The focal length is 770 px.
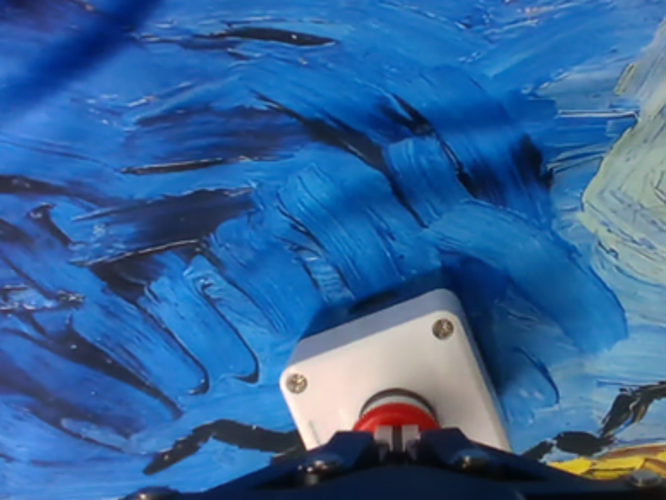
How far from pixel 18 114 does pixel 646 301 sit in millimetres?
287

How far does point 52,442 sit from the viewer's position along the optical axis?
385mm

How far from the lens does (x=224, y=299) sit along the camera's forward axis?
0.358m

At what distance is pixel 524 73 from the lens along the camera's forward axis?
0.319m

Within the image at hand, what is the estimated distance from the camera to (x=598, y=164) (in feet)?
1.058

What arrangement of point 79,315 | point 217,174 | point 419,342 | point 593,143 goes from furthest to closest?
1. point 79,315
2. point 217,174
3. point 593,143
4. point 419,342

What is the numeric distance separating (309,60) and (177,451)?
0.627 ft

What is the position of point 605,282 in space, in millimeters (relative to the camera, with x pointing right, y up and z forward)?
(120, -15, 333)

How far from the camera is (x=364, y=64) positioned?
1.074ft

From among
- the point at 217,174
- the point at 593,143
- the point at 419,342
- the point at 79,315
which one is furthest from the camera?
the point at 79,315

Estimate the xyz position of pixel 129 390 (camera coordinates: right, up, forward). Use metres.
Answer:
(-0.093, -0.065, 0.374)

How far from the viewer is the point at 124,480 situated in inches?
15.12

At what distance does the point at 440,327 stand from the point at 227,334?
0.395 ft

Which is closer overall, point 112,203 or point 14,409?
point 112,203

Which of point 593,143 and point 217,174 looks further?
point 217,174

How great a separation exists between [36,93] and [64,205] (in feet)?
0.162

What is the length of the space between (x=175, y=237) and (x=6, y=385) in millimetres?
109

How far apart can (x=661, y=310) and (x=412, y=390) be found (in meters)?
0.128

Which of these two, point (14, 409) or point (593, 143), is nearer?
point (593, 143)

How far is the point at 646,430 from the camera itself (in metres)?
0.344

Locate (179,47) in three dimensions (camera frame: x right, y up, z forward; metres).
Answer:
(-0.065, 0.086, 0.336)

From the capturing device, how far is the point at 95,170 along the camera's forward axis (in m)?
0.353

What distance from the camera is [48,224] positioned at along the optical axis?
0.361 meters
